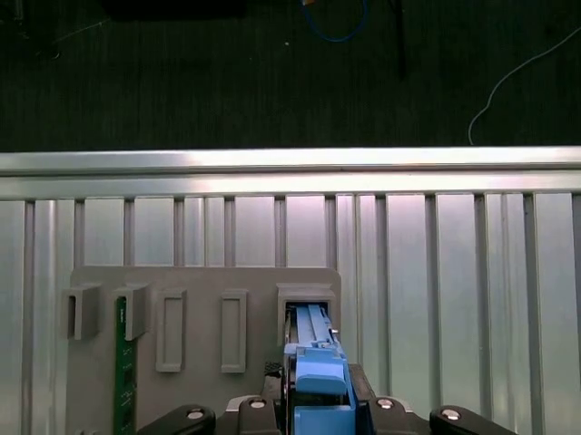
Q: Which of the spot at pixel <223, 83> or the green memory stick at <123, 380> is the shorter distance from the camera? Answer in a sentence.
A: Out of the spot at pixel <223, 83> and the green memory stick at <123, 380>, closest to the camera is the green memory stick at <123, 380>.
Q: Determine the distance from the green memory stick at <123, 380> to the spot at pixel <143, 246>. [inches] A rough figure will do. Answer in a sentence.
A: The straight-line distance between the green memory stick at <123, 380> and the spot at pixel <143, 246> is 4 inches.
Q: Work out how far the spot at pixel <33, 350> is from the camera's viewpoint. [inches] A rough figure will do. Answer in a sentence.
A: The range from the camera to the spot at pixel <33, 350> is 11 inches.
